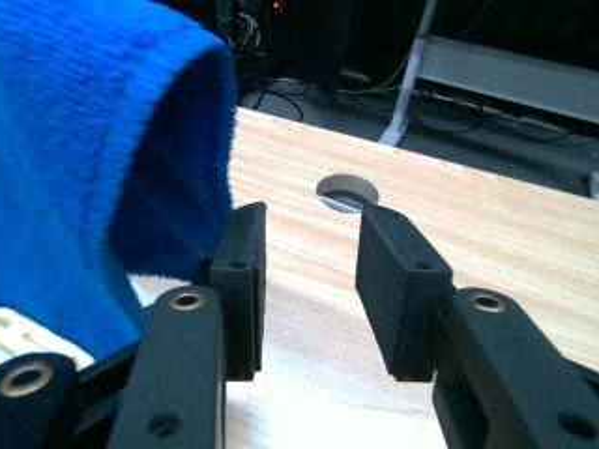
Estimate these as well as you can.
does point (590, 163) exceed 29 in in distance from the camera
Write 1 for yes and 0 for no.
1
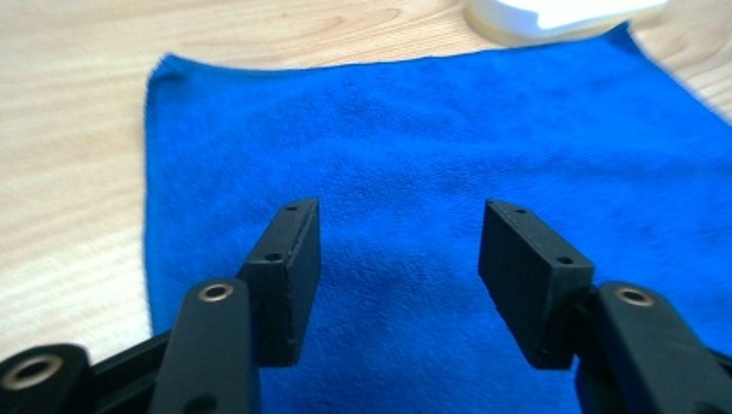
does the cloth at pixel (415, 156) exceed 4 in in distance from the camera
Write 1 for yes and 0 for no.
1
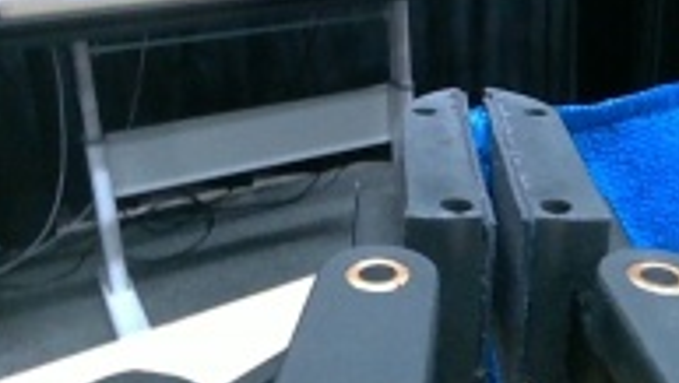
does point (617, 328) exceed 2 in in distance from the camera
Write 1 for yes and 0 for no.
1
